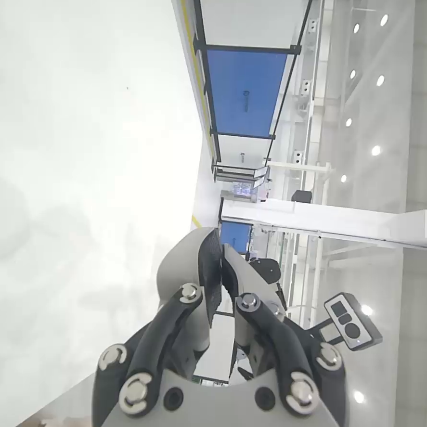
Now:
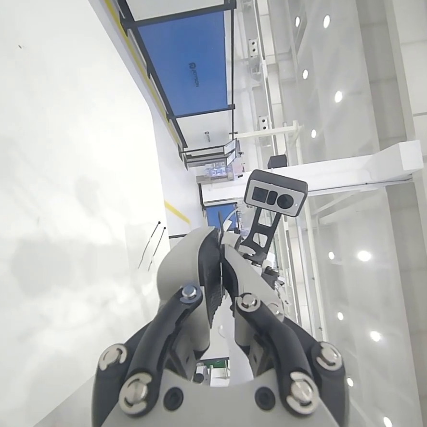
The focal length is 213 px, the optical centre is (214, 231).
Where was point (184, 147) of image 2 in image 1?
[218, 161]
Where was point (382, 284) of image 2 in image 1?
[378, 346]
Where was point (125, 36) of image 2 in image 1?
[194, 57]
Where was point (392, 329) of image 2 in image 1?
[378, 395]
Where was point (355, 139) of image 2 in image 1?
[383, 195]
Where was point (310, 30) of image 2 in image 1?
[363, 85]
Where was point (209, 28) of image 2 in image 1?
[270, 65]
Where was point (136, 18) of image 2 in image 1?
[208, 42]
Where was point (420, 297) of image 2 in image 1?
[415, 370]
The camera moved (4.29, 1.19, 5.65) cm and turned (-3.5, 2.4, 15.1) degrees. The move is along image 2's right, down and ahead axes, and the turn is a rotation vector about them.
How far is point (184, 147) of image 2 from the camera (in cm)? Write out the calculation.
In image 1: (218, 161)
Lens distortion: small
With the camera's turn undone = (218, 161) rotated by (3.5, -2.4, -15.1) degrees = (189, 149)
Disparity in x = 189 - 184 = 5 px, too small to triangulate
Depth by eye ≈ 325.5 cm
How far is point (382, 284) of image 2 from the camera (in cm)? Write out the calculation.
In image 1: (378, 346)
Lens distortion: small
With the camera's turn undone = (378, 346) rotated by (3.5, -2.4, -15.1) degrees = (382, 284)
Disparity in x = 382 - 382 = 0 px, too small to triangulate
Depth by eye ≈ 303.8 cm
